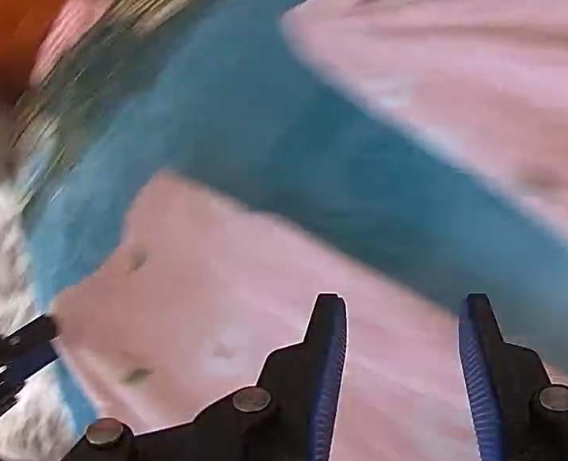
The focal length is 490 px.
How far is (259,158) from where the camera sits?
0.34 meters

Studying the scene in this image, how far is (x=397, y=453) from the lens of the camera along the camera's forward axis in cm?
18.9

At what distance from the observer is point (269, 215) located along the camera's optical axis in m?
0.31

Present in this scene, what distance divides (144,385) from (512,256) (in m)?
0.23

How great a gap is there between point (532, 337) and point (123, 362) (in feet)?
0.83

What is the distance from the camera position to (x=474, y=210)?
22.4 centimetres

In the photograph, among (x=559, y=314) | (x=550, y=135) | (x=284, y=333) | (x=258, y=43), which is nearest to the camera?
(x=559, y=314)

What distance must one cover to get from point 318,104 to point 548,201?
18.8 cm

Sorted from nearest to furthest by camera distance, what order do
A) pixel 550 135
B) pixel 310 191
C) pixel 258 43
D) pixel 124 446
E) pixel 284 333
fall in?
pixel 124 446 → pixel 550 135 → pixel 284 333 → pixel 310 191 → pixel 258 43

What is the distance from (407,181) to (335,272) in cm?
6.3

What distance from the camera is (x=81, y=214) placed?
0.48 metres

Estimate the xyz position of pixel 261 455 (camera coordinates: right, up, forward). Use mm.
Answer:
(-5, -37, 74)

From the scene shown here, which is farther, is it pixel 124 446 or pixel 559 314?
pixel 559 314

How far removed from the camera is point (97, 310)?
0.35 metres

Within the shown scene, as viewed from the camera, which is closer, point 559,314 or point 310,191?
point 559,314

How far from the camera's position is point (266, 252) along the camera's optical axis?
0.912 feet

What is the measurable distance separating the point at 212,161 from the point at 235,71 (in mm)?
104

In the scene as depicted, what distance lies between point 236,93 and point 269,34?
0.235 ft

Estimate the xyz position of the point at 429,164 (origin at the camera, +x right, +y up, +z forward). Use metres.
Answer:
(0.079, 0.036, 0.253)

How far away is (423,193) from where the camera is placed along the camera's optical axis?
0.808ft

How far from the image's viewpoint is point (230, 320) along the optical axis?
274mm

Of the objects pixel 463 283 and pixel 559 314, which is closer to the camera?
pixel 559 314

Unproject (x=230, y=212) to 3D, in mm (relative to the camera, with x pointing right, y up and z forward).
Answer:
(-35, 11, 312)
